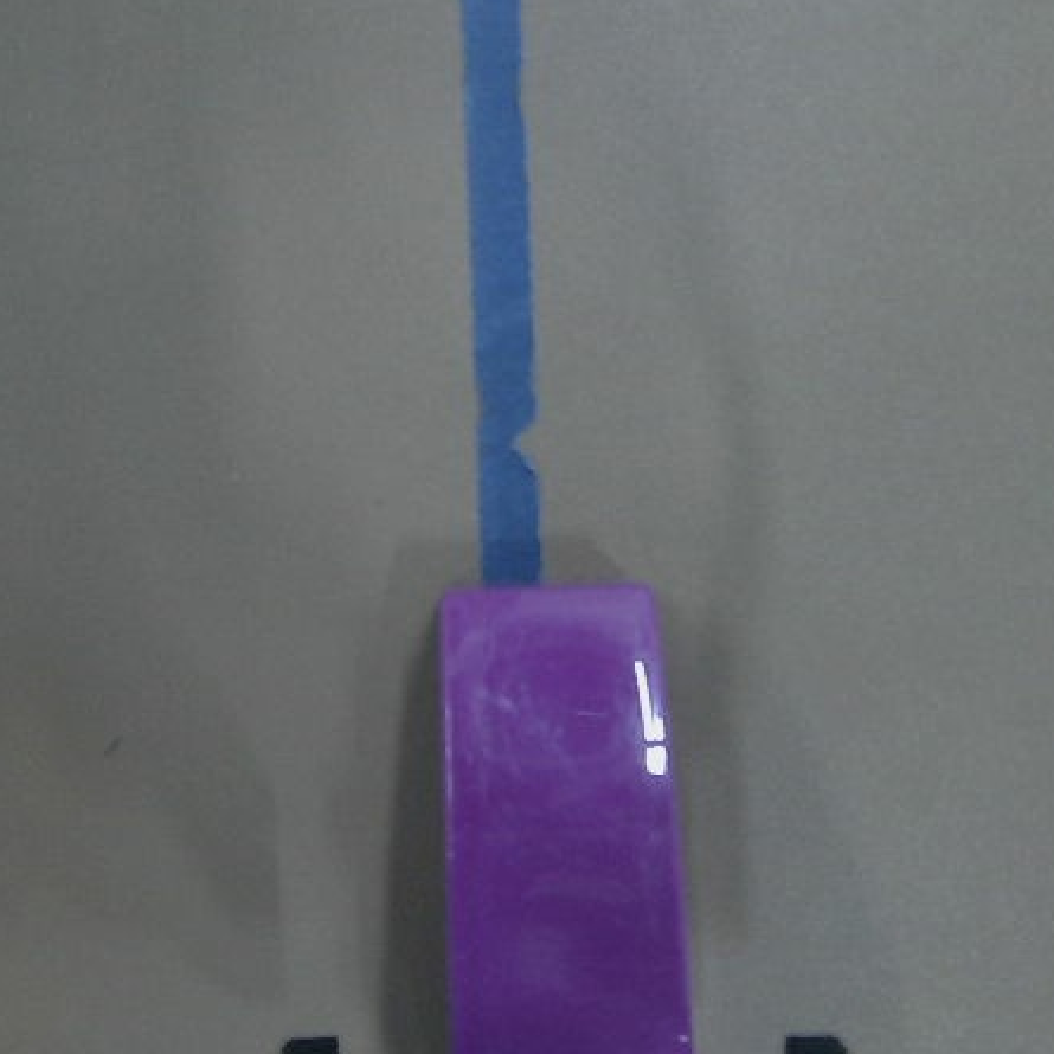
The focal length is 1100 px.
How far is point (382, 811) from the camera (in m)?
0.176
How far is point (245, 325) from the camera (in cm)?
17.9
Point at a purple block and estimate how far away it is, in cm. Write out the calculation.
Location: (564, 863)
Endpoints: (448, 824), (675, 818)
Size in pixels = √((675 - 448)² + (824 - 818)²) = 227 px
Physical size ≈ 3.0 cm
Distance = focal length × physical size / size in pixels = 1100 × 3.0 / 227 = 14.5 cm
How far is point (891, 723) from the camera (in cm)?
17.6
